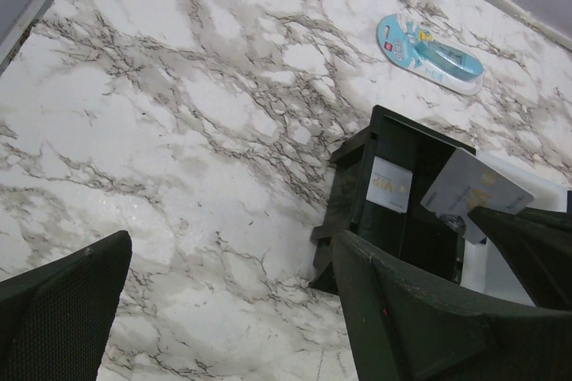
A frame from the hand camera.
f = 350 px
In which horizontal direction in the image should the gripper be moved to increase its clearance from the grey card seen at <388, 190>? left
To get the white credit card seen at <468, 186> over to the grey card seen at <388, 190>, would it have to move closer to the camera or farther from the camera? farther
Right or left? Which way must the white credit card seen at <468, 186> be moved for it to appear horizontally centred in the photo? left
